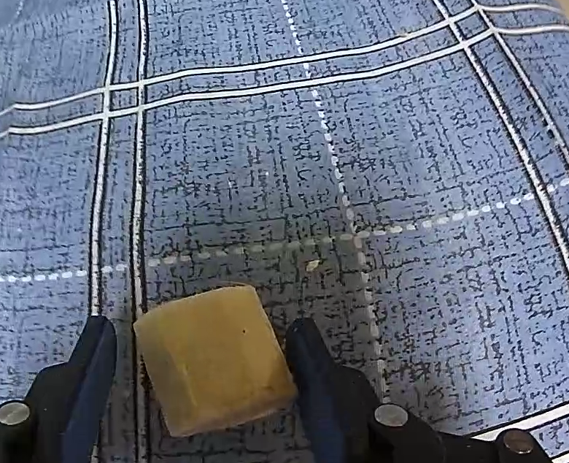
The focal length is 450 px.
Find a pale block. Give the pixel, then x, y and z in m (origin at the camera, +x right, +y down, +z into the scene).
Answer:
(216,368), at (-0.015, 0.032, 0.100)

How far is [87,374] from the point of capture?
0.083 meters

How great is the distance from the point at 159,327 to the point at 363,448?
0.056 metres

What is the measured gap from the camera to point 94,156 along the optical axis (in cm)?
16.3

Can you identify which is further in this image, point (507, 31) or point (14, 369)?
point (507, 31)

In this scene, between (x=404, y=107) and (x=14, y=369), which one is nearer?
(x=14, y=369)

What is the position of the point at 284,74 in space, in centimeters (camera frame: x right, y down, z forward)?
(0.1, -6.4, 17.7)

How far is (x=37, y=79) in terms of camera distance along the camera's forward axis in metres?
0.183

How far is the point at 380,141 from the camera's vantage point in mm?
159

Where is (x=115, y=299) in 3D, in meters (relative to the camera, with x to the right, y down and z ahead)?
(-0.054, 0.022, 0.136)

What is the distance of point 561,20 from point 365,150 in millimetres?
128

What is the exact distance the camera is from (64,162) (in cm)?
16.2

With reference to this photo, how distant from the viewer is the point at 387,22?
0.184m

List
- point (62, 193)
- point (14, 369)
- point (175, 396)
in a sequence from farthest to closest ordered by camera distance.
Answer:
point (62, 193) > point (14, 369) > point (175, 396)

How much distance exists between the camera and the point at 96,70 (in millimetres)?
185

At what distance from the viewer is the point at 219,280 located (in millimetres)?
138

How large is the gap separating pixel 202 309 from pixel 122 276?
4.8 cm
